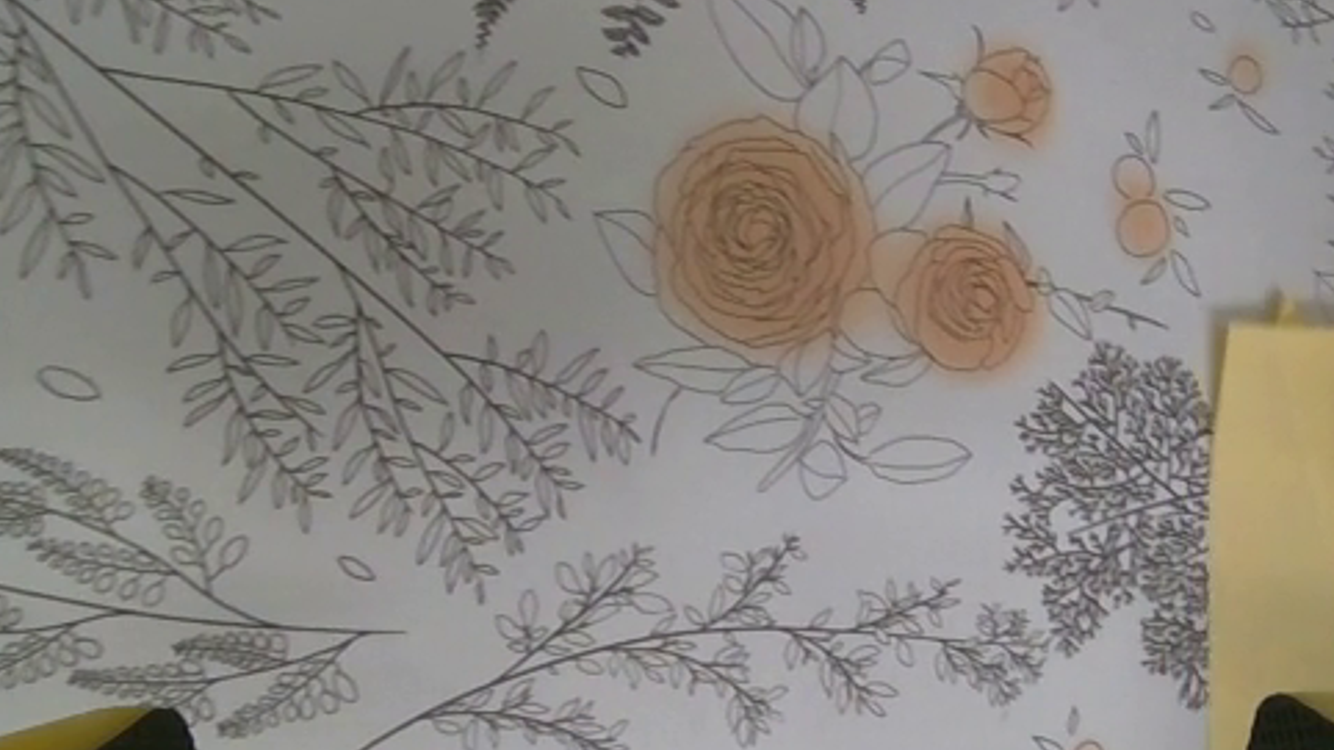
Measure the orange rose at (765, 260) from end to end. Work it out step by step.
Physical size ≈ 3.9 cm
Edge pixels: (765, 120), (765, 347)
Size in the image = 347 − 120 = 227 px
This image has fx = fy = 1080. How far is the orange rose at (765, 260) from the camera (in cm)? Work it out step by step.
Distance from the camera = focal length × physical size ÷ size in the image = 1080 × 3.9 ÷ 227 = 18.6 cm
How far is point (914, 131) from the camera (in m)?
0.19
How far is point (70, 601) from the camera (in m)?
0.15
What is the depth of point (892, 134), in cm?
19.3
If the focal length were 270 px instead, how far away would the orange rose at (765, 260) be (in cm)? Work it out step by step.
Distance from the camera = focal length × physical size ÷ size in the image = 270 × 3.9 ÷ 227 = 4.6 cm
